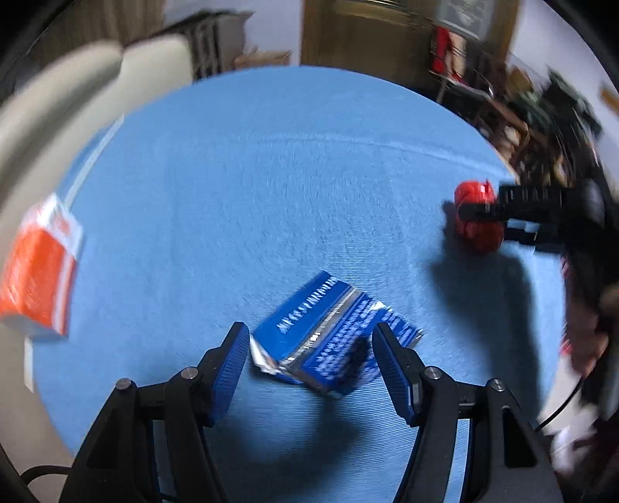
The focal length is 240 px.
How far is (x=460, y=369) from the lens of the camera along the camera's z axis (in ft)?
0.446

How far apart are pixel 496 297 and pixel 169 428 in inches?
9.56

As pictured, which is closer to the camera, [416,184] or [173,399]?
[173,399]

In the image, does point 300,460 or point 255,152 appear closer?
point 300,460

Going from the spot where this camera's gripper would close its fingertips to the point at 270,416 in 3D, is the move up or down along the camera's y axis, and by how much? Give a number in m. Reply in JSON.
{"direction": "down", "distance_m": 0.057}

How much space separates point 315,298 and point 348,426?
0.085 metres

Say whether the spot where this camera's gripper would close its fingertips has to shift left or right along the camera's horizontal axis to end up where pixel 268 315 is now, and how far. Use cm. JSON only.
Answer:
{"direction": "left", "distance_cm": 2.6}

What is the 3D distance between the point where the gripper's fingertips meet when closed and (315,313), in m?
0.010

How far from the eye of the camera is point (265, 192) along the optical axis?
20.7 cm

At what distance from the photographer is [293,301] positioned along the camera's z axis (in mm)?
150

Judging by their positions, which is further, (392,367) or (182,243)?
(182,243)

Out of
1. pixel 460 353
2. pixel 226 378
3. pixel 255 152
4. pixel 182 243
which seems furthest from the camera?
pixel 255 152

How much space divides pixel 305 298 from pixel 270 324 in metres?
0.028

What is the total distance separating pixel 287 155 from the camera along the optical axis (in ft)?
0.777

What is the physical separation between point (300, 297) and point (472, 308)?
142mm

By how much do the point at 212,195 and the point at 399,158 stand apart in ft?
0.697

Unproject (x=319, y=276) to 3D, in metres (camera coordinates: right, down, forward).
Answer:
(0.007, 0.007, 0.165)

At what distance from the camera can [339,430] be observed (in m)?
0.118

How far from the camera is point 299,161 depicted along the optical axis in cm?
23.2

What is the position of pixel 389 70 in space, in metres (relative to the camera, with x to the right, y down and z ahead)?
(0.835, -2.018, 1.723)

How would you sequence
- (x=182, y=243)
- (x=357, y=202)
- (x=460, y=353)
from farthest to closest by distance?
(x=357, y=202) → (x=182, y=243) → (x=460, y=353)

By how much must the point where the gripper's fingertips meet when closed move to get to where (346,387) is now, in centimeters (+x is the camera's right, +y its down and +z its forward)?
(2.2, 3.5, -0.9)

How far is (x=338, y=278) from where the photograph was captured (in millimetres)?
167

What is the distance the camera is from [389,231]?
192mm

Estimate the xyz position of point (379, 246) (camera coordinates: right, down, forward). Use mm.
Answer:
(57, -15, 183)

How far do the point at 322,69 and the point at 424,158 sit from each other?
431 mm

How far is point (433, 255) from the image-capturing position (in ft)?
0.599
